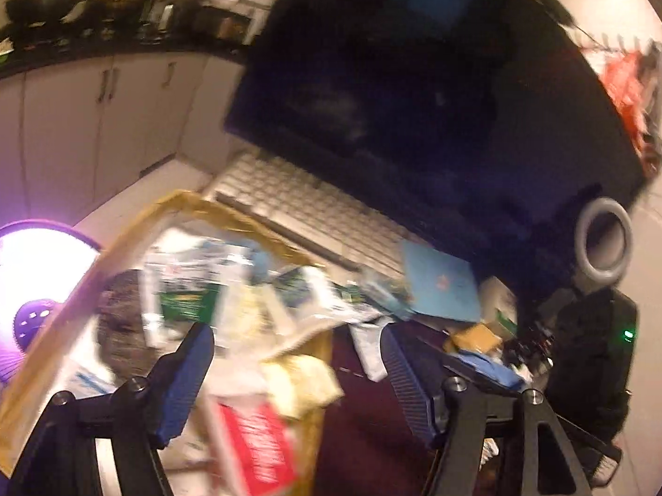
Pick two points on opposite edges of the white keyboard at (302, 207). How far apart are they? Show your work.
Physical span ≈ 27.4 cm
Edge pixels: (228, 168), (401, 261)
Apparent span = sqrt((401 - 228)^2 + (261 - 168)^2) = 196 px
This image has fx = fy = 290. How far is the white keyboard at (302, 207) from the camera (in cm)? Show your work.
Depth = focal length * physical span / apparent span = 290 * 27.4 / 196 = 40.5 cm
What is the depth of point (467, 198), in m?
0.397
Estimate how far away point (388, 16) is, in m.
0.274
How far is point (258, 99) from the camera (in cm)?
37.3
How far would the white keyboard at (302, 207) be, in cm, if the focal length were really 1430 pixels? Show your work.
Depth = focal length * physical span / apparent span = 1430 * 27.4 / 196 = 199.9 cm
